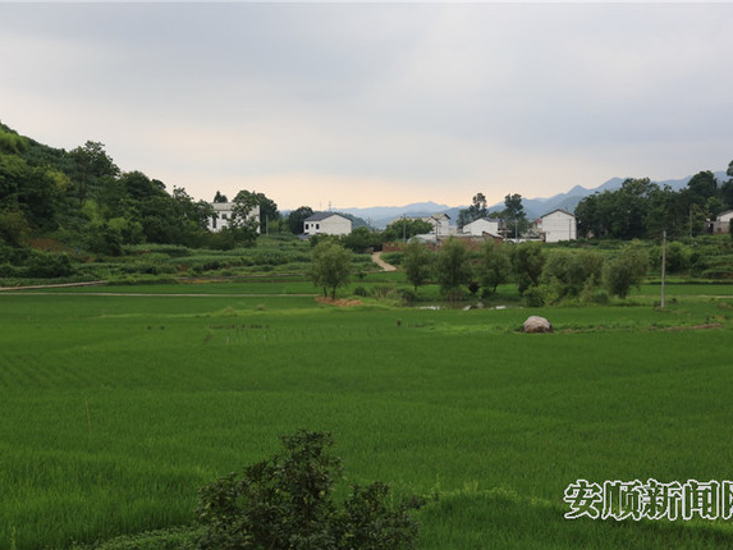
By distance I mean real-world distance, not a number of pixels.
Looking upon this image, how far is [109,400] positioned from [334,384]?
21.8ft

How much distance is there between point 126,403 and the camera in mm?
14520

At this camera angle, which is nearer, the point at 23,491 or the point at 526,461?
the point at 23,491

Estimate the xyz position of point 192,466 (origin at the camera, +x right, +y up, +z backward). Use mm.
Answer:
(-2976, -3279, -9006)

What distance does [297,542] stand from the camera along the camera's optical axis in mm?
4596

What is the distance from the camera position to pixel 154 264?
67696 millimetres

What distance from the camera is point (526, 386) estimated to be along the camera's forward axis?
53.6 ft

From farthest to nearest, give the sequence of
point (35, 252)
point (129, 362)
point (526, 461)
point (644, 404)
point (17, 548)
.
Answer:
point (35, 252) → point (129, 362) → point (644, 404) → point (526, 461) → point (17, 548)

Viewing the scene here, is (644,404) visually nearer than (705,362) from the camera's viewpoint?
Yes

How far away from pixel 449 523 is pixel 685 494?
150 inches

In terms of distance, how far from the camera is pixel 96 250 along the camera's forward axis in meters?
74.8

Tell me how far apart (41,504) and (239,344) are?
17.7 m

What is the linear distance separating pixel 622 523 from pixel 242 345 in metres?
19.6

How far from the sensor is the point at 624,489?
8120mm

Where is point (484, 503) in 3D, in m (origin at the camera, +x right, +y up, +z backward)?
(1.70, -3.30, -7.50)

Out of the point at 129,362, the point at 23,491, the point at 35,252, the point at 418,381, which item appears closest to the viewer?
the point at 23,491

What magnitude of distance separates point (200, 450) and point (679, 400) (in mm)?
12636

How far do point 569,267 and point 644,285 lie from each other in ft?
46.6

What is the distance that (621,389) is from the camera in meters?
15.7

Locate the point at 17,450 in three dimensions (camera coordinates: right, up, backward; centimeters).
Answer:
(-630, -318, -956)

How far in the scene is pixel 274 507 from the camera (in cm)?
471

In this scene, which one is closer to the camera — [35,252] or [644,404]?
[644,404]

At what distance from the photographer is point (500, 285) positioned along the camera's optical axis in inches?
2537
